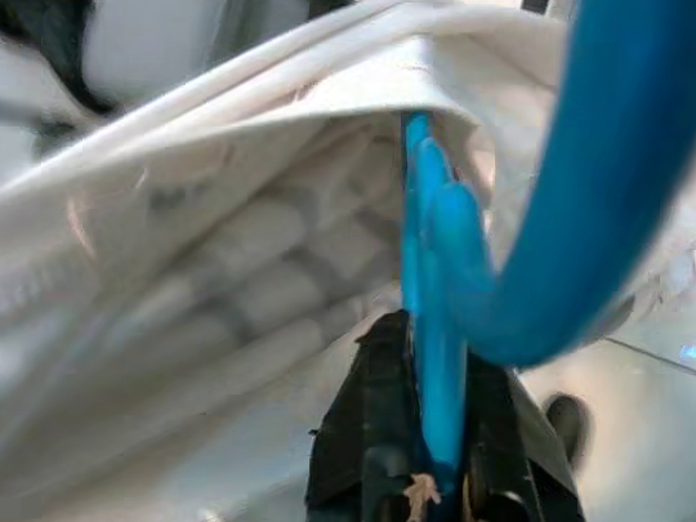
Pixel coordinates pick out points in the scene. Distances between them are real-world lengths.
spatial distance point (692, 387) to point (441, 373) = 0.697 m
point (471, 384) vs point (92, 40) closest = point (471, 384)
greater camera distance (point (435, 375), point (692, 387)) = point (692, 387)
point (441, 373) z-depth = 0.067 m
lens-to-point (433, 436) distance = 0.066 m
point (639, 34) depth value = 0.052 m
